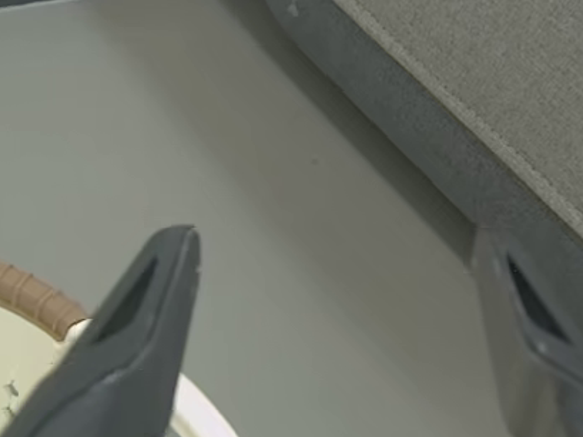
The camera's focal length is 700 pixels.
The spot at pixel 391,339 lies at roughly 0.423 metres from the camera.
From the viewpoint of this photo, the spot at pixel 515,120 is 0.368 metres away.
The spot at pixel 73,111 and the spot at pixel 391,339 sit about 0.248 metres from each other.
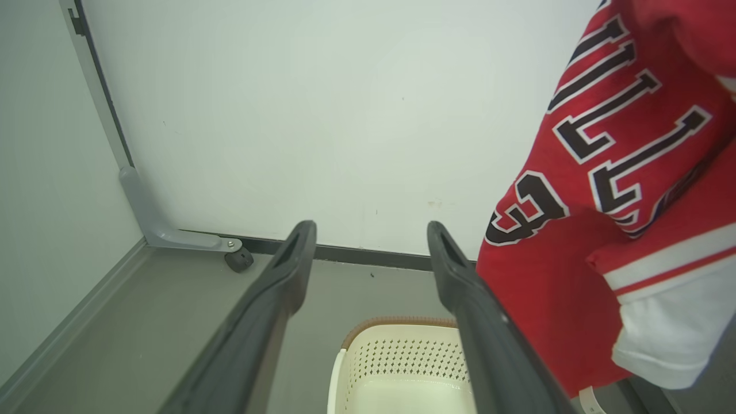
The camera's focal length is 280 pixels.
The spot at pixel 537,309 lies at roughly 0.205 metres from the camera.
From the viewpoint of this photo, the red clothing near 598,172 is 0.139 metres away.
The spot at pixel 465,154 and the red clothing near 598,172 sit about 0.433 metres from each other.
